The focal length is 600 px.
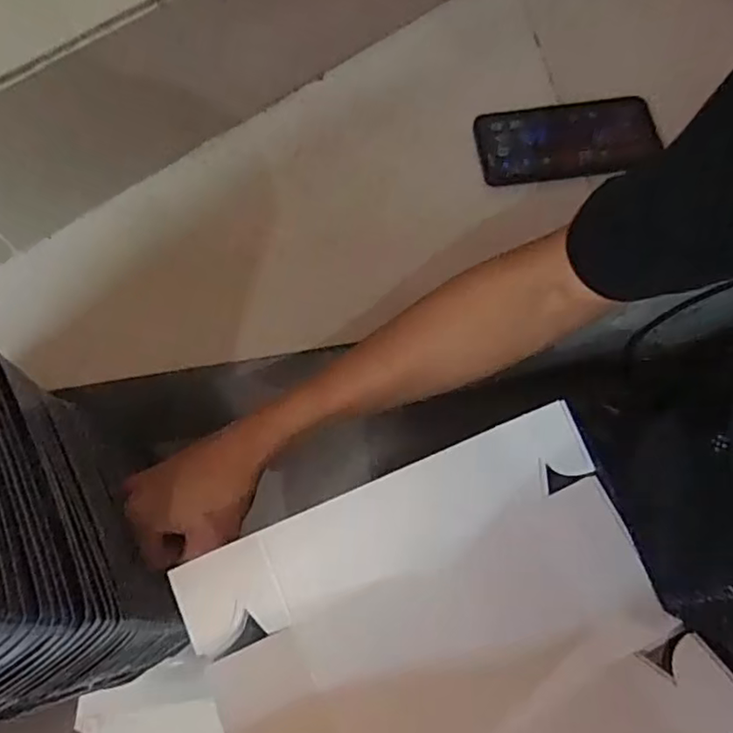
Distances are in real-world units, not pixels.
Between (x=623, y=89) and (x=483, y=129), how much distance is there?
0.207m

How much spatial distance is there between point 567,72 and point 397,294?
0.329m

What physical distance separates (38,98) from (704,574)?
59.9cm

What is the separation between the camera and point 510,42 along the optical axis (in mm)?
619

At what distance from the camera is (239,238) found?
553mm

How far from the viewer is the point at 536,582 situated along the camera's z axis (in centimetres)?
39.9

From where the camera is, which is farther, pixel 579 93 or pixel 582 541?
pixel 579 93

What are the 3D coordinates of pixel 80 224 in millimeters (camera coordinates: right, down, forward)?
(-264, -131, 558)

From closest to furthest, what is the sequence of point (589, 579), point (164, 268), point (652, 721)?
point (652, 721), point (589, 579), point (164, 268)

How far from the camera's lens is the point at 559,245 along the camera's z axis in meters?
0.396

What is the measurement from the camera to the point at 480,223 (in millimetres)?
542

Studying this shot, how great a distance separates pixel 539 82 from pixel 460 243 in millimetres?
229

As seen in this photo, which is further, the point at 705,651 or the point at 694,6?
the point at 694,6

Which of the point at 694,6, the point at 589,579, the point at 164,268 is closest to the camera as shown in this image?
the point at 589,579

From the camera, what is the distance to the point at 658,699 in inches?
14.47

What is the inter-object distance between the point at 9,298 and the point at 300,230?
26.6 cm

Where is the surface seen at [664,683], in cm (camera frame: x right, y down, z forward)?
(18.3, 19.5, 37.2)

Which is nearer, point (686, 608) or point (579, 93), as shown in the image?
point (686, 608)

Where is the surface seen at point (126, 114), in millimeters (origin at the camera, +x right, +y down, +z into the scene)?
(-206, -217, 520)

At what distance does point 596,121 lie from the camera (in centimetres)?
54.4

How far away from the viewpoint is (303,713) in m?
0.337

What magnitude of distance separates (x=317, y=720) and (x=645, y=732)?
0.193 m

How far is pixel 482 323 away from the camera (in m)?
0.405
